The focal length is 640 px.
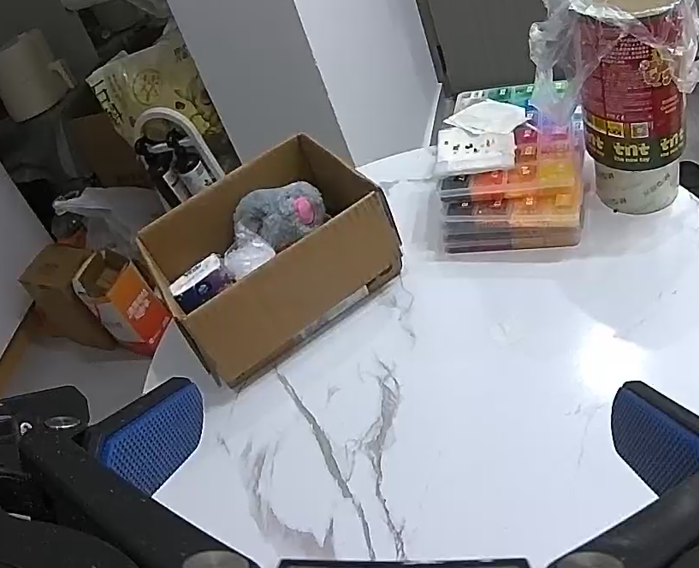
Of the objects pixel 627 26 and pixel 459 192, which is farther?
pixel 459 192

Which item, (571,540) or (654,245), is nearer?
(571,540)

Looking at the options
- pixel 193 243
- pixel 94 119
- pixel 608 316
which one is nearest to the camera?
pixel 608 316

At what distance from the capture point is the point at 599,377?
455 millimetres

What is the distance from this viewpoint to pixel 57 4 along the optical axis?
78.32 inches

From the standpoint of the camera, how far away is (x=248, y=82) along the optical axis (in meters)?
1.197

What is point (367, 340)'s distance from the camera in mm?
560

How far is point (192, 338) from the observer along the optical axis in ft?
1.679

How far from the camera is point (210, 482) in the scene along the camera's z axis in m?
0.501

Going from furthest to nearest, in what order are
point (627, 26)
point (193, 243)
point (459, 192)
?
point (193, 243), point (459, 192), point (627, 26)

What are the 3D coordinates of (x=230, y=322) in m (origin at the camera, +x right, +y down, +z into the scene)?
(-0.097, 0.032, 0.519)

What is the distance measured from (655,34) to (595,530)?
1.210 ft

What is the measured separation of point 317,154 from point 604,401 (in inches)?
14.23

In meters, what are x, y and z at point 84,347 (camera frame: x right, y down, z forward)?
(-0.797, 0.200, 1.803)

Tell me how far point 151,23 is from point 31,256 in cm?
92.5

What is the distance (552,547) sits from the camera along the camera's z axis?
37.7 centimetres

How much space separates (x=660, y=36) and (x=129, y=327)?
1447 mm

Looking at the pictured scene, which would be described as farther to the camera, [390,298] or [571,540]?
[390,298]

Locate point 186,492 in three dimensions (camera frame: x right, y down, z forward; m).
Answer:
(-0.136, 0.173, 0.501)

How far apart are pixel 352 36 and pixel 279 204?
0.878 metres

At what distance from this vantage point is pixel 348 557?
0.420m

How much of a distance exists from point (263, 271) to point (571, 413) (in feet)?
0.866

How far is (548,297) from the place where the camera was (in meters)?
0.528
